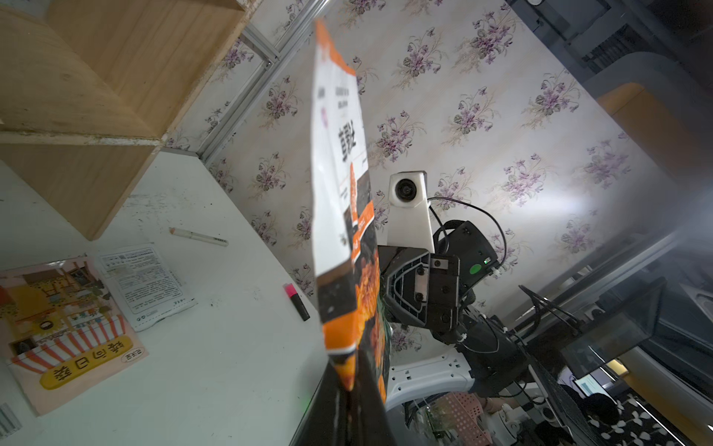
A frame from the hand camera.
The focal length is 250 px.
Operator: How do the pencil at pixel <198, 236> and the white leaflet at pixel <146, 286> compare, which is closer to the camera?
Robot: The white leaflet
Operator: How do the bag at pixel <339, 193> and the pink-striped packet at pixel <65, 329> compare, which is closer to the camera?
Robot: The bag
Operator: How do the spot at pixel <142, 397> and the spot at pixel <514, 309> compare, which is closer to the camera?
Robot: The spot at pixel <142, 397>
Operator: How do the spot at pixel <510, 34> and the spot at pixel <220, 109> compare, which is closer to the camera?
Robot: The spot at pixel <510, 34>
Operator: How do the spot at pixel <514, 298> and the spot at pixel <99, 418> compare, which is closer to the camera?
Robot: The spot at pixel <99, 418>
